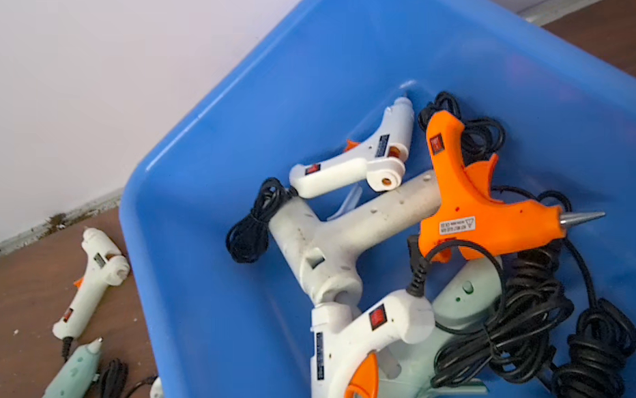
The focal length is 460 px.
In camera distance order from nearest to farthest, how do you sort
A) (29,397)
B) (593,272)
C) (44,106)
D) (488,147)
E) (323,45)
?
(593,272) → (488,147) → (323,45) → (44,106) → (29,397)

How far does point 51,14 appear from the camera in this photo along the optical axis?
439mm

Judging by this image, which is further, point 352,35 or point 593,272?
point 352,35

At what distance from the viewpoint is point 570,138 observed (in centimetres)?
26.2

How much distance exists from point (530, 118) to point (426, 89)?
0.147 meters

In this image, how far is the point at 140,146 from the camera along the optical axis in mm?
586

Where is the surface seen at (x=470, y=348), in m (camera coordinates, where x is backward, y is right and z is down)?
(-0.277, 0.096, 0.087)

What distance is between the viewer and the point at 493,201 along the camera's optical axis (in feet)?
0.996

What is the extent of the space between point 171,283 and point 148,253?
0.032 meters

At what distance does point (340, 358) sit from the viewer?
276 mm

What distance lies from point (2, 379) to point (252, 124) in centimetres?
51.0

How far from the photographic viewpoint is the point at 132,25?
44.4cm

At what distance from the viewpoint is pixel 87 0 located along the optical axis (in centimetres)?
42.5

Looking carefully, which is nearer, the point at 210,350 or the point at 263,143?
the point at 210,350

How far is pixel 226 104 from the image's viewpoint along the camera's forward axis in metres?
0.408

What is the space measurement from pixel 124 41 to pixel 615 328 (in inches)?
18.31

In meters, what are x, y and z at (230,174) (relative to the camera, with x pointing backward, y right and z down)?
(-0.445, -0.080, -0.022)

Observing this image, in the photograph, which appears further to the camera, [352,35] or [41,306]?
[41,306]

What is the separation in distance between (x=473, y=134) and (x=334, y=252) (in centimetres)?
14.1

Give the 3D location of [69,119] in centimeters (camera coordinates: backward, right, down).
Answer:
(-55.5, -28.0, -8.4)

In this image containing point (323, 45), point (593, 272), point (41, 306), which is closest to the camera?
point (593, 272)

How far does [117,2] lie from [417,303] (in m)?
0.362

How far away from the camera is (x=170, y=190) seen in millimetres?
432
